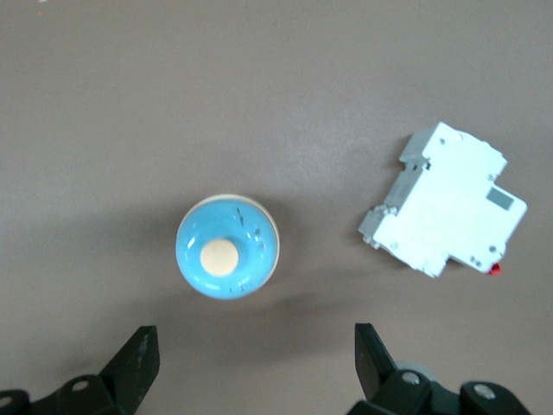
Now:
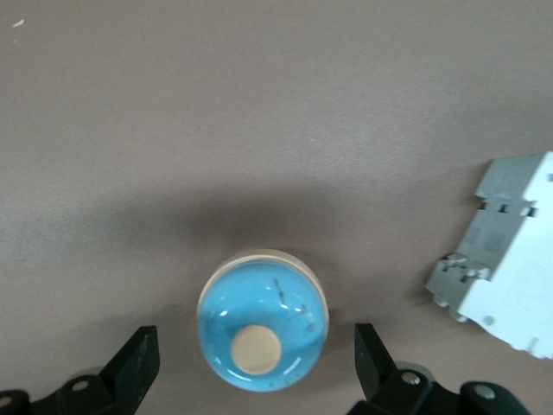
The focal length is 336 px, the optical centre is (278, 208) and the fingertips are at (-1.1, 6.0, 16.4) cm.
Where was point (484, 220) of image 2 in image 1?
[402, 178]
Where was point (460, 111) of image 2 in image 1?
[390, 95]
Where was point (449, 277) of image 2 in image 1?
[373, 218]
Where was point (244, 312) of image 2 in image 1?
[211, 230]
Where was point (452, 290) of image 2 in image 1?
[372, 226]
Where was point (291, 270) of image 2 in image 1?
[251, 205]
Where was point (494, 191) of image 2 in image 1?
[408, 154]
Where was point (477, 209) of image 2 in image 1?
[400, 171]
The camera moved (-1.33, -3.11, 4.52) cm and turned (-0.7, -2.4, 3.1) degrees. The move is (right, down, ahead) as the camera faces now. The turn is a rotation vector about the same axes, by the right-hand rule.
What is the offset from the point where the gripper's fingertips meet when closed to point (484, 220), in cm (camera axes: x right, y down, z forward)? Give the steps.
In image 1: (402, 178)
Lens distortion: small
With the camera's turn undone = (402, 178) rotated by (0.7, 2.4, -3.1) degrees = (416, 166)
Shift in x = 416 - 484 = -68 px
Pixels from centre = 416 - 278 = 138 px
Depth = (focal length · move right - pixels from centre · move ahead) / shift = (336 · (-1.33) - 138 · 4.52) / (-68) = (-446.88 - 623.76) / (-68) = -1070.64 / (-68) = 15.7 cm
Right of the camera ≈ 9.8 cm
Down from the camera ≈ 0.6 cm
Offset = (right, down, depth) - fingertips = (9.8, 0.6, 15.7) - (-1.1, 6.0, 16.4) = (10.9, -5.4, -0.7) cm
Is that point where the fingertips would close? no
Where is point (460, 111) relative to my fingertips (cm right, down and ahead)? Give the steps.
In image 1: (390, 95)
Lens distortion: small
With the camera's turn undone = (390, 95) rotated by (0.7, 2.4, -3.1) degrees = (400, 82)
Shift in x = 400 - 460 = -60 px
Pixels from centre = 400 - 278 = 122 px
Depth = (focal length · move right - pixels from centre · move ahead) / shift = (336 · (-1.33) - 122 · 4.52) / (-60) = (-446.88 - 551.44) / (-60) = -998.32 / (-60) = 16.6 cm
Right of the camera ≈ 9.1 cm
Down from the camera ≈ -4.9 cm
Offset = (right, down, depth) - fingertips = (9.1, -4.9, 16.6) - (-1.1, 6.0, 16.4) = (10.2, -10.9, 0.2) cm
Is that point where the fingertips would close? no
